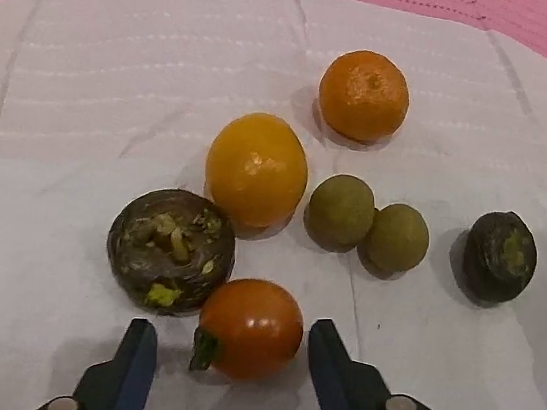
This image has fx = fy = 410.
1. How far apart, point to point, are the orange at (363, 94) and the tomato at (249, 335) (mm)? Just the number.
101
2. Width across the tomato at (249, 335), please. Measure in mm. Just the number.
30
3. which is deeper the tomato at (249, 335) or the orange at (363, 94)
orange
